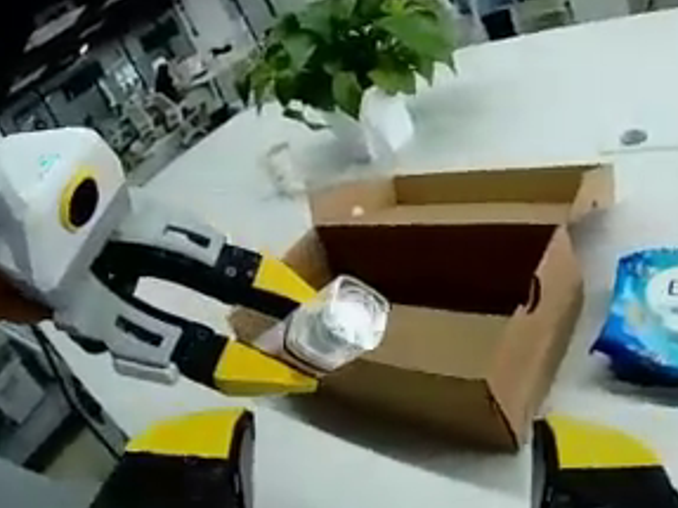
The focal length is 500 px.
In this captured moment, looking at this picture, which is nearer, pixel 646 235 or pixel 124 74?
pixel 646 235

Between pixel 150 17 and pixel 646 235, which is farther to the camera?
pixel 150 17

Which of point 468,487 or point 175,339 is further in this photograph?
point 468,487

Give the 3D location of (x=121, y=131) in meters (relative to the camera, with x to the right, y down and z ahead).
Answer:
(-2.854, -1.496, 5.916)

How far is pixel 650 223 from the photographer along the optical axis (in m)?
0.422

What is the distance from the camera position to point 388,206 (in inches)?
25.68

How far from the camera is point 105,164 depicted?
0.210m

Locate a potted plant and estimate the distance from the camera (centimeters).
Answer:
(350, 62), 75.9 centimeters

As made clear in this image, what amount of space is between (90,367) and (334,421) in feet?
1.718

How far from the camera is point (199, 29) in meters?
5.902

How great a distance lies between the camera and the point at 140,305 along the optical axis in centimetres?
23.6

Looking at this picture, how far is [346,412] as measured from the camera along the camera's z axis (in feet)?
1.441

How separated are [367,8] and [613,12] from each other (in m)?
2.842

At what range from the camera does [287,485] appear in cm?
39.9

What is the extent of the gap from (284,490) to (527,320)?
25.0 cm

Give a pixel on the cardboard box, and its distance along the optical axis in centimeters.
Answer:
(445, 284), 47.7 centimeters

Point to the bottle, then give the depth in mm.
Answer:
(336, 324), 204 mm

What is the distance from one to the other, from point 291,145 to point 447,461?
0.997 meters

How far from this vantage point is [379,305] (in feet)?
0.689

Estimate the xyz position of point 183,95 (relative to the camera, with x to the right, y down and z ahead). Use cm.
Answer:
(-200.2, -192.6, 585.4)
